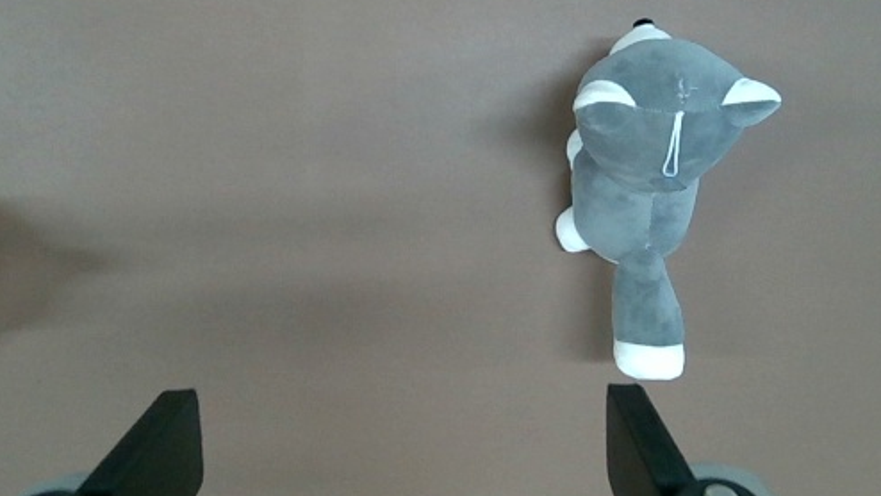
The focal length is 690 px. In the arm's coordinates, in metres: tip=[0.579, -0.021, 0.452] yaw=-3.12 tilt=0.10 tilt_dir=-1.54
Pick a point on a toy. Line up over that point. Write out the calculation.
Toy: pixel (662, 107)
Where the gripper would land: (434, 206)
Error right in the image ≈ 0.157 m
Error up in the image ≈ 0.080 m
Image right, in the arm's axes = (cos(yaw), sin(yaw)) = (cos(-3.12), sin(-3.12)) = (-1.000, -0.022)
Image up, in the arm's axes = (-sin(yaw), cos(yaw)) = (0.022, -1.000)
Move = error right × image right + error up × image up = 0.157 × (-1.000, -0.022) + 0.080 × (0.022, -1.000) = (-0.155, -0.083) m
Target = tip + move = (0.579, -0.021) + (-0.155, -0.083) = (0.424, -0.104) m
Distance to move = √((-0.155)² + (-0.083)²) = 0.176 m
Lined up before the move (within 0.02 m)? 0.176 ≥ 0.02, so no
